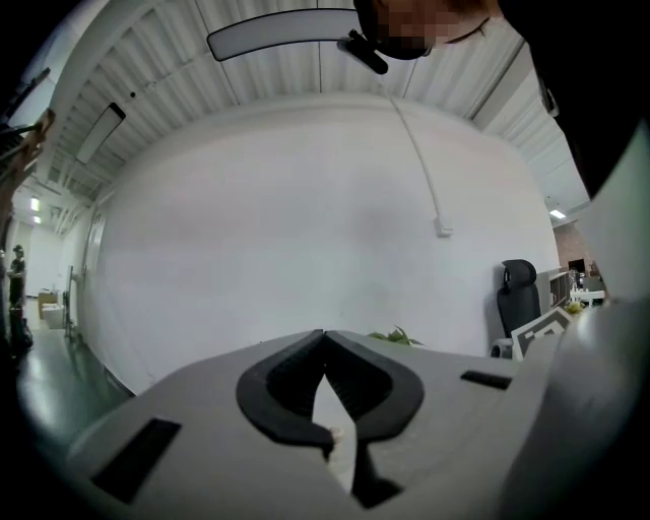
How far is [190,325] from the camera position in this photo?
0.599 metres

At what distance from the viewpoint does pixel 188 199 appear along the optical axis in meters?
0.724

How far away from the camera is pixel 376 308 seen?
0.597 metres

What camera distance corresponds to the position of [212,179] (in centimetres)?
74.0

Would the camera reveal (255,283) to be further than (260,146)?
No

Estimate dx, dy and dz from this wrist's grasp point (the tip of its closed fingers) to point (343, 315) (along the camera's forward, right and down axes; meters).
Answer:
(0.487, 0.068, 0.177)

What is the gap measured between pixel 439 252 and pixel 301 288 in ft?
2.164

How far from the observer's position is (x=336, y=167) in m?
0.720

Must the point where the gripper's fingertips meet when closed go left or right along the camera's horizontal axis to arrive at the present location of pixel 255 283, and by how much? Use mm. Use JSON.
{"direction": "left", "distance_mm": 312}

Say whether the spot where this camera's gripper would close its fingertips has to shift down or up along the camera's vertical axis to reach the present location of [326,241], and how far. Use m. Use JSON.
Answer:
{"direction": "up", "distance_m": 0.129}

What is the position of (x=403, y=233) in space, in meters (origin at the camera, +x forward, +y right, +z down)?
(0.650, 0.359, -0.117)

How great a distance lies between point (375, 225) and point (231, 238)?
681mm

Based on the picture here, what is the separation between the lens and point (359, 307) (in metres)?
0.600

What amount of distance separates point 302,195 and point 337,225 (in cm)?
23.1

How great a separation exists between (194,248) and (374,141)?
1.174 m

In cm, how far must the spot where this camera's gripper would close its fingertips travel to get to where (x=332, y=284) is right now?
51.3

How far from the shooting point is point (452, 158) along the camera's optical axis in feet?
2.401

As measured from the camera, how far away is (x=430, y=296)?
0.597 m

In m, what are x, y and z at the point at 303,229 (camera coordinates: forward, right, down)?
(0.666, -0.097, -0.132)

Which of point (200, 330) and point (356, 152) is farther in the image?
point (356, 152)

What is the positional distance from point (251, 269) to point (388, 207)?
692 millimetres

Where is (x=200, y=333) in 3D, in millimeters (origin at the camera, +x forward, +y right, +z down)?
(593, -620, 374)

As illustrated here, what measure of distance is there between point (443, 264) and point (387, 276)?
29.9 cm

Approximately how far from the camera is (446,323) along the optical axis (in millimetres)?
571
